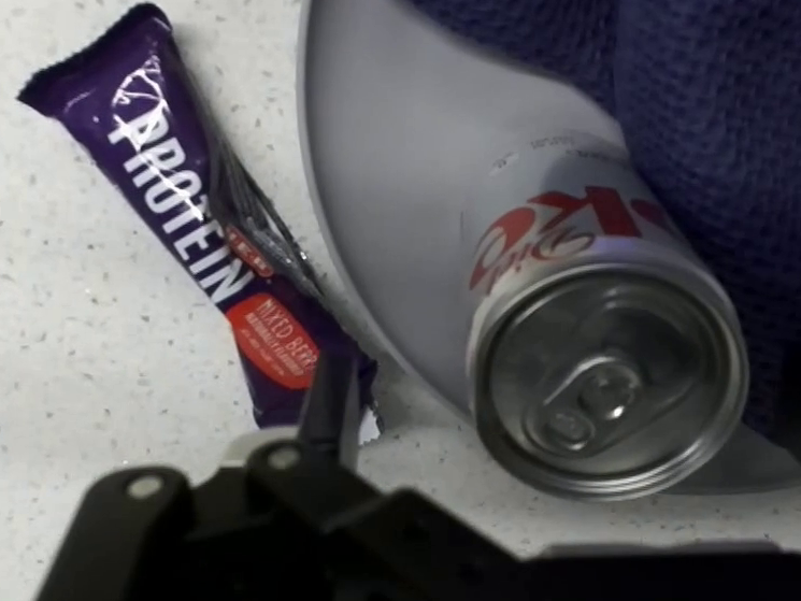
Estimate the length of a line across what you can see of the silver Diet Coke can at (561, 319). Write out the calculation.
True size ~ 4.9 cm
Edges: (471, 330), (728, 300)
Apparent size = sqrt((728 - 471)**2 + (330 - 300)**2) = 259 px
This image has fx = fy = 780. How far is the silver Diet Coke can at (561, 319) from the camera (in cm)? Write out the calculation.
Depth = focal length * true size / apparent size = 780 * 4.9 / 259 = 14.8 cm
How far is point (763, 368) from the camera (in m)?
0.22
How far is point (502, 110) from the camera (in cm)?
23.5
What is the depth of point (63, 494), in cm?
29.8
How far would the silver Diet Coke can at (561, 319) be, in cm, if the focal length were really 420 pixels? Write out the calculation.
Depth = focal length * true size / apparent size = 420 * 4.9 / 259 = 7.9 cm
